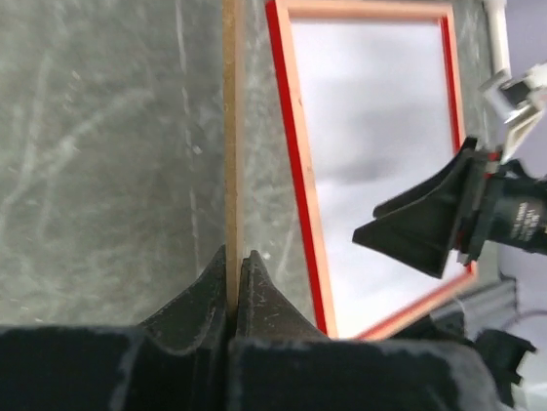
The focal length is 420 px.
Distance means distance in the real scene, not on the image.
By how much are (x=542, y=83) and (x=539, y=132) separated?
1.677 feet

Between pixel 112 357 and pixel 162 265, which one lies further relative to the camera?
pixel 162 265

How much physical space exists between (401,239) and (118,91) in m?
0.28

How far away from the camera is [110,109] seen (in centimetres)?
37.2

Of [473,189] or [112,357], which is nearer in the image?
[112,357]

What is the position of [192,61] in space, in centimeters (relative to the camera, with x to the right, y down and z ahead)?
(-8.1, -14.2, 41.6)

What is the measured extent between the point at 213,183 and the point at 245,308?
35.2 centimetres

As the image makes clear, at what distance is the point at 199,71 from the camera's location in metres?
0.42

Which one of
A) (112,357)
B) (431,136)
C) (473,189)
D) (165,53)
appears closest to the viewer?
(112,357)

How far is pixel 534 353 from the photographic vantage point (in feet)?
1.71

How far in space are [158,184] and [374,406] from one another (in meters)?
0.39

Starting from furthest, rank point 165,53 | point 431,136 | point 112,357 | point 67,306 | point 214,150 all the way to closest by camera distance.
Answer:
point 431,136, point 214,150, point 165,53, point 67,306, point 112,357

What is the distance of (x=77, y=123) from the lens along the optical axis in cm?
35.6

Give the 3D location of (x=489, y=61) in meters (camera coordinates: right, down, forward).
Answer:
(0.374, -0.250, 0.735)

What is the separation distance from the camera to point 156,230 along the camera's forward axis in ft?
1.32

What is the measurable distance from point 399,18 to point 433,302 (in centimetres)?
42.4

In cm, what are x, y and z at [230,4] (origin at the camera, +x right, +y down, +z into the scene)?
(-0.9, -4.1, 8.5)

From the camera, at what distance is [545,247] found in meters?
0.33

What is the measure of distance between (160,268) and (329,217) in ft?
0.73

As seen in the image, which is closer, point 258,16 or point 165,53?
point 165,53

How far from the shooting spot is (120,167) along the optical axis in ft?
1.24

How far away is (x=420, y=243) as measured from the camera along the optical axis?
346mm

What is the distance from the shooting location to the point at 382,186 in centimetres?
58.7
